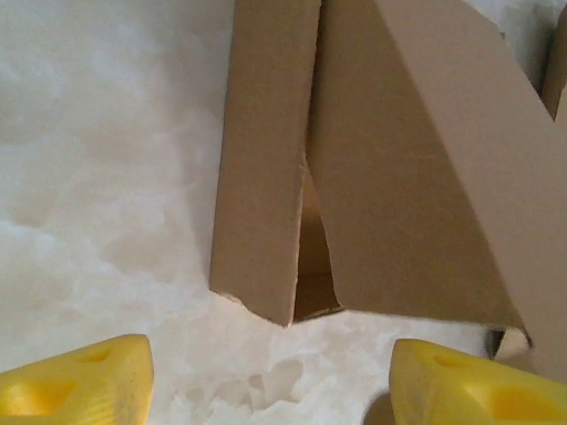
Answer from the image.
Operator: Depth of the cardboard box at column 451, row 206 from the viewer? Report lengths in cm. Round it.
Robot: 11
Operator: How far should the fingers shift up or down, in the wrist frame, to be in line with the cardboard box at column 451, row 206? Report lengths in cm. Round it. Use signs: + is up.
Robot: 2
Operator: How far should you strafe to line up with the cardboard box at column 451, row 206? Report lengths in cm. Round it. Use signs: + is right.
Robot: 5
